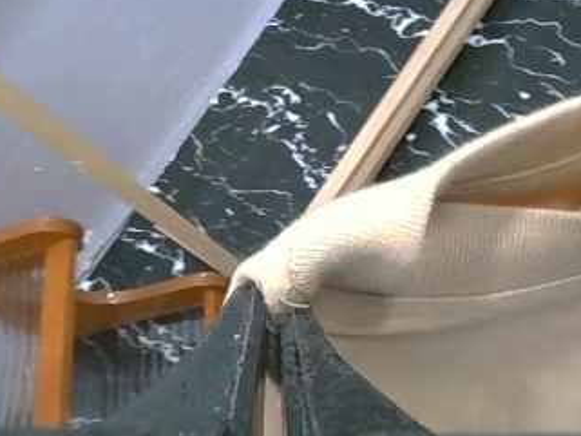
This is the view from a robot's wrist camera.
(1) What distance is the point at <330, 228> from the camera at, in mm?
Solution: ~137 mm
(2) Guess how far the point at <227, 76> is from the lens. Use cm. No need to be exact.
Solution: ~67 cm
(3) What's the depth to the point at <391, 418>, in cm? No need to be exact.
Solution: ~8 cm
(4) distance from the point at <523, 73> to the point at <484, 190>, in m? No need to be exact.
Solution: ~0.44 m
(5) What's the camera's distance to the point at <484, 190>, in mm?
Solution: ~152 mm
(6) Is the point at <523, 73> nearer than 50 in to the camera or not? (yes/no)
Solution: yes
